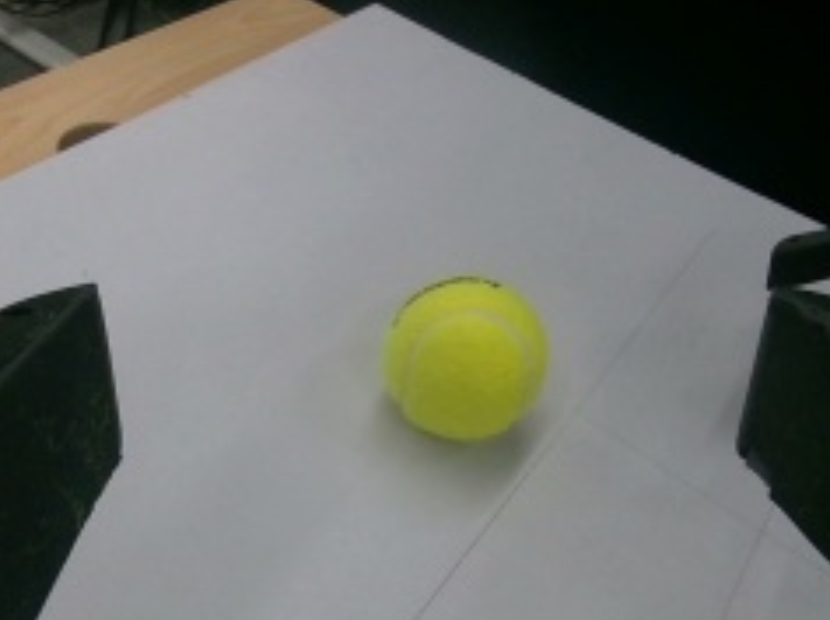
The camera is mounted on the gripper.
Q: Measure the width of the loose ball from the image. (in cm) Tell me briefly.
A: The estimated width of the loose ball is 6.5 centimetres.
